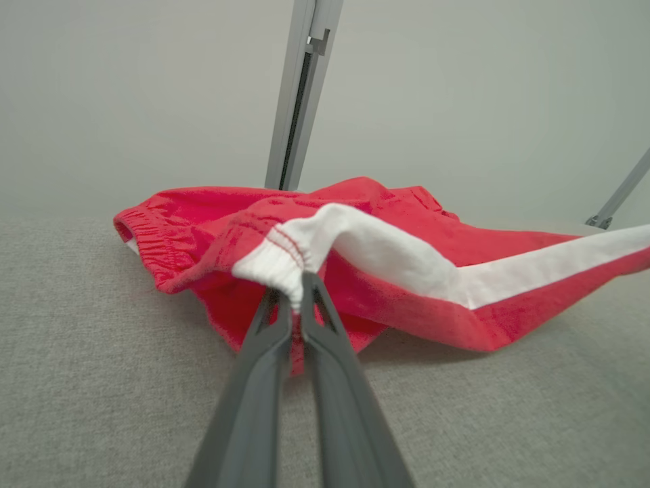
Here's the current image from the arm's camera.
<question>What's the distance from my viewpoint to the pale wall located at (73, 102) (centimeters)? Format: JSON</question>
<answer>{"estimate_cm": 43.9}</answer>
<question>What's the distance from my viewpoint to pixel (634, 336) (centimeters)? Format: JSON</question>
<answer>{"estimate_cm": 28.8}</answer>
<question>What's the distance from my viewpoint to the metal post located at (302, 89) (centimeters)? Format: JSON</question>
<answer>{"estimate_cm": 55.4}</answer>
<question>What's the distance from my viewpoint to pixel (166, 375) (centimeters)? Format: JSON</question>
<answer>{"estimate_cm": 14.4}</answer>
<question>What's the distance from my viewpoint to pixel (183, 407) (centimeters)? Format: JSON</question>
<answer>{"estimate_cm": 13.4}</answer>
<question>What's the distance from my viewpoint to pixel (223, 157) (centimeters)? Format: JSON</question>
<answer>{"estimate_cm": 57.1}</answer>
